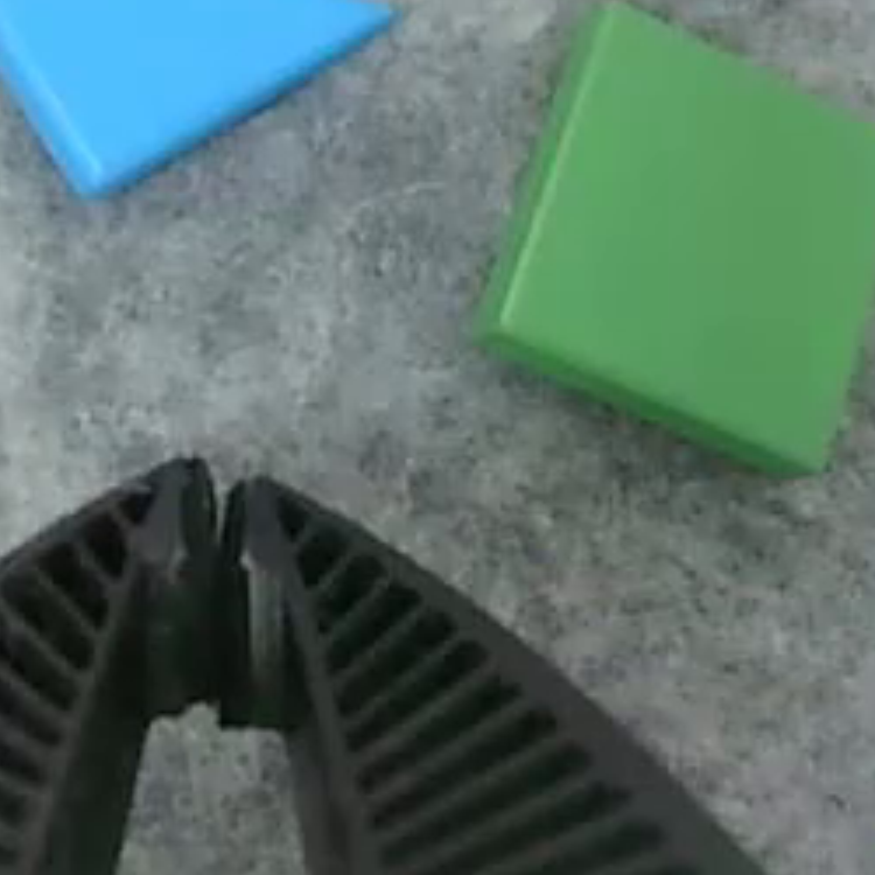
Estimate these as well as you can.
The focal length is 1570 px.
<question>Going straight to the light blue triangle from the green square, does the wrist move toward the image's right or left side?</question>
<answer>Left.</answer>
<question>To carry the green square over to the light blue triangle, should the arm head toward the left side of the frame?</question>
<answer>Yes.</answer>
